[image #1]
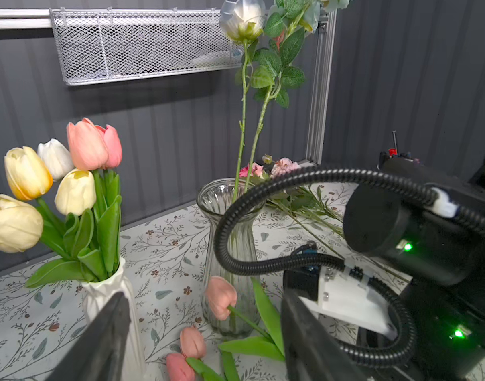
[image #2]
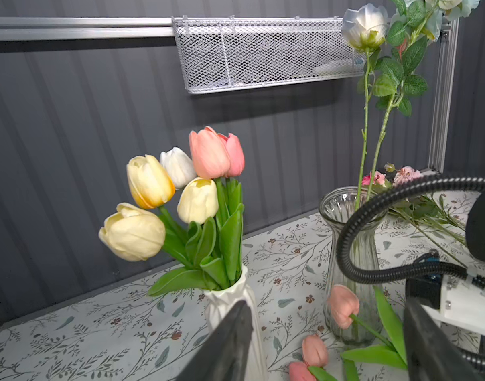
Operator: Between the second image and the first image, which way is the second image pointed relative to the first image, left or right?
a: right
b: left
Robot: b: left
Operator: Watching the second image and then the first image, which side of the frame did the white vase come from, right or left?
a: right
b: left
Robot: a: right
